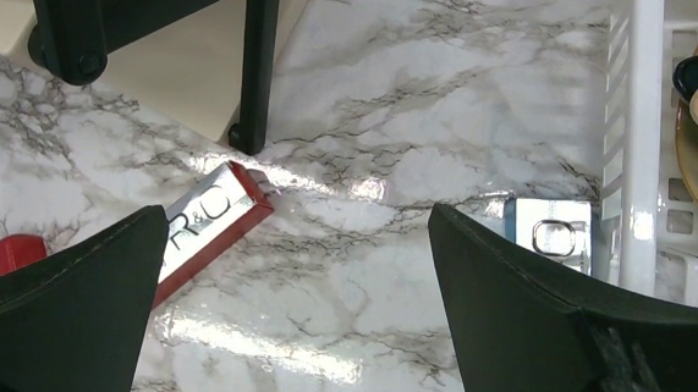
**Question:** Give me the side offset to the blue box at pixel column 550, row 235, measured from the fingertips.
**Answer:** Right 0.162 metres

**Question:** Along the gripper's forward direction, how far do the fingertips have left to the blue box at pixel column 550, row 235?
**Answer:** About 0.079 metres

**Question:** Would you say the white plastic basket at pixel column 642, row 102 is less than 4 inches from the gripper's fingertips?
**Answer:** Nope

